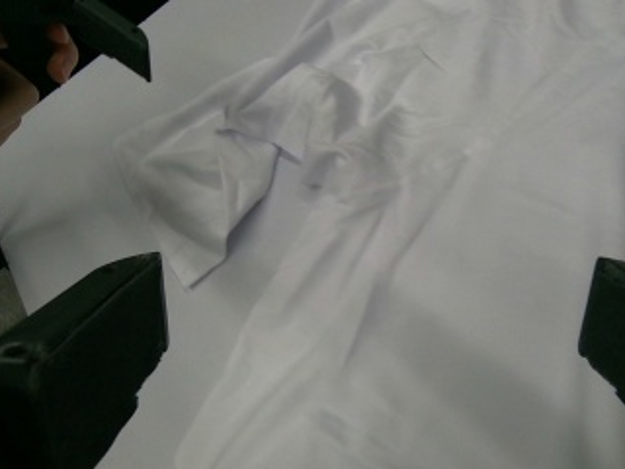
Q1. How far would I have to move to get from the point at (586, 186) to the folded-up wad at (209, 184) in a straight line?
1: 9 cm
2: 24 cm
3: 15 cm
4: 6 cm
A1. 2

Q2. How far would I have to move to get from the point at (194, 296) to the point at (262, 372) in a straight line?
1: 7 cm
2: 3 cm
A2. 1

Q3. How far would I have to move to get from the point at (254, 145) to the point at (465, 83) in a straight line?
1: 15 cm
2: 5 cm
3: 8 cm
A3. 1

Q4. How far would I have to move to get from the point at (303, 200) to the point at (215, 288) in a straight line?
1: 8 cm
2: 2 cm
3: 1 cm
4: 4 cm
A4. 1

